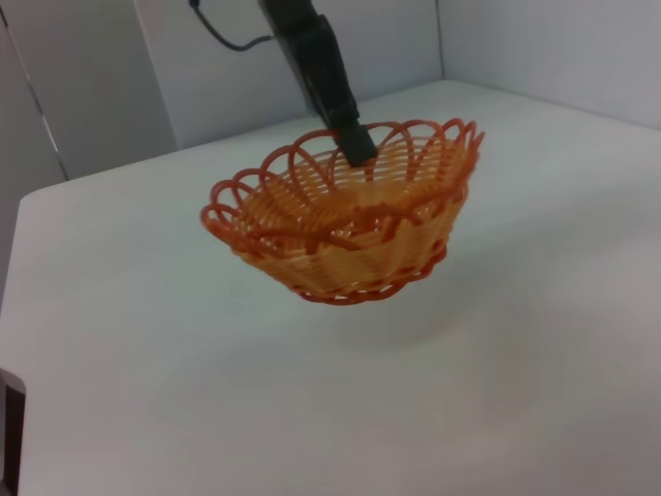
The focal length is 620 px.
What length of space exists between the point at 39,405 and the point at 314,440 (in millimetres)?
180

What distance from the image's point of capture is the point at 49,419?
36.2cm

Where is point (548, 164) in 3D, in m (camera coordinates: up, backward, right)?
(0.077, -0.574, 0.193)

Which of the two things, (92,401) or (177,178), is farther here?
(177,178)

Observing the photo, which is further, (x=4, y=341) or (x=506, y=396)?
(x=4, y=341)

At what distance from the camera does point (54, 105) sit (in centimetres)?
96.3

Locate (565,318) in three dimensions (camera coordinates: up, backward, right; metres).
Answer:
(-0.040, -0.361, 0.131)

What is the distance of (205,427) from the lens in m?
0.332

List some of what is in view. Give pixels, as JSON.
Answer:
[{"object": "basket", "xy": [346, 215]}]

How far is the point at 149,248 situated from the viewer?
56.2cm

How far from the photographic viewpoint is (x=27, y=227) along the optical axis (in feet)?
2.192

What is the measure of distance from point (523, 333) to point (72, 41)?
2.599ft

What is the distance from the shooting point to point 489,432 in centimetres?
29.3

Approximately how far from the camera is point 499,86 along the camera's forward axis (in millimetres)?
827

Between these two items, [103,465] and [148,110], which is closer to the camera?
[103,465]

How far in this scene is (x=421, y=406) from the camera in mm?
316

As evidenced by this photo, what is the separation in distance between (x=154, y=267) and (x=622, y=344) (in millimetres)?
361

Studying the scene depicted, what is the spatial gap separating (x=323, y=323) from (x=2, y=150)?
2.587 ft
